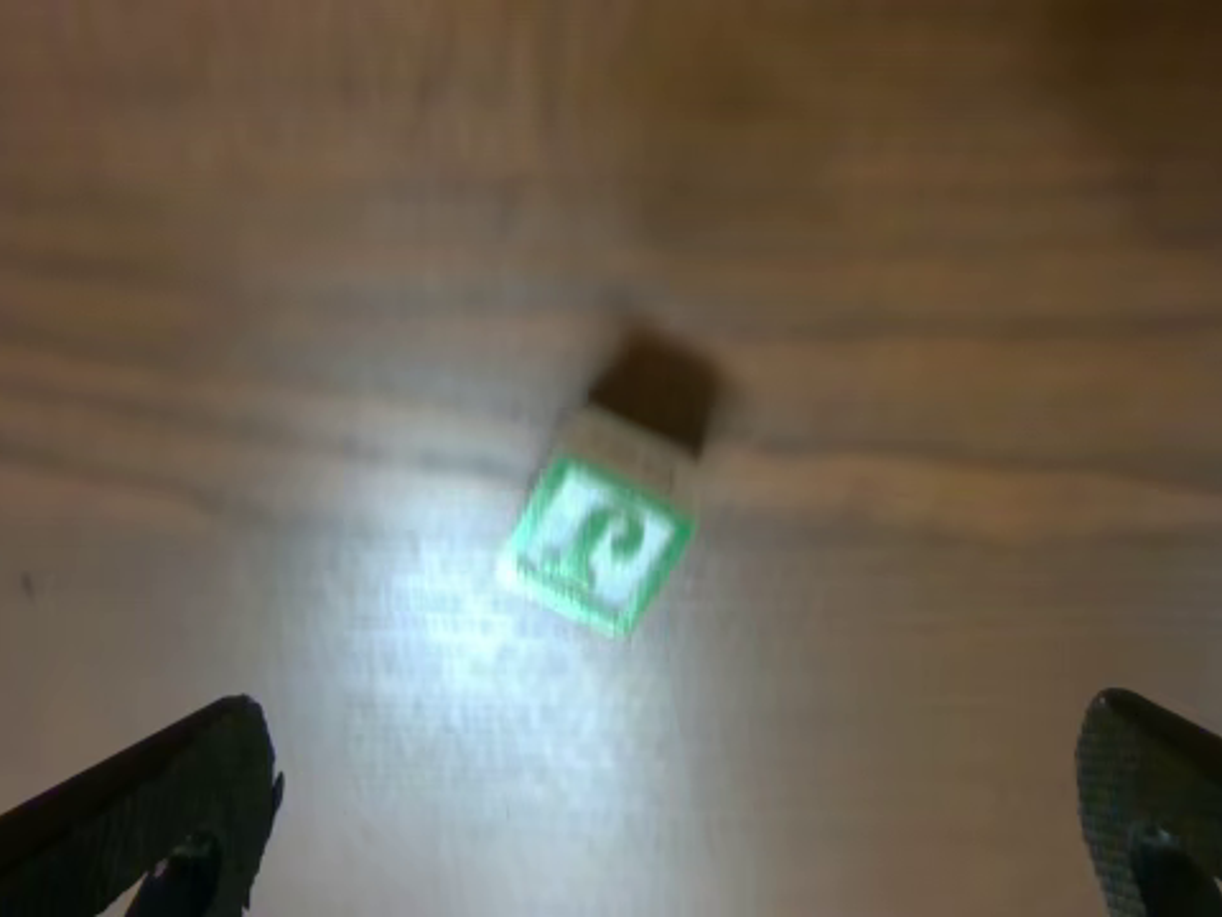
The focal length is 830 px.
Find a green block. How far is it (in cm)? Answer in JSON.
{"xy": [599, 538], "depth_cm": 15.5}
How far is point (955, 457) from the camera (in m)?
0.178
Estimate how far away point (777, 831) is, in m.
0.216
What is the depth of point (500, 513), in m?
0.187
